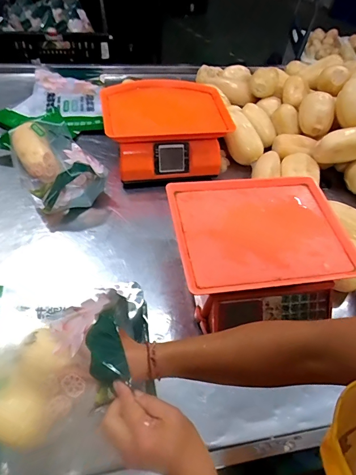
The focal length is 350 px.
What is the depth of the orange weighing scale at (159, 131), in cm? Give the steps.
Opposite edges: (104, 129), (234, 129)
Real span ≈ 31.4 cm
Span in pixels = 234 - 104 = 130 px
Distance = focal length × real span / span in pixels = 350 × 31.4 / 130 = 84.5 cm
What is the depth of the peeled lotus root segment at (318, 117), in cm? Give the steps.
Opposite edges: (316, 91), (316, 138)
Real span ≈ 12.0 cm
Span in pixels = 138 - 91 = 47 px
Distance = focal length × real span / span in pixels = 350 × 12.0 / 47 = 89.4 cm
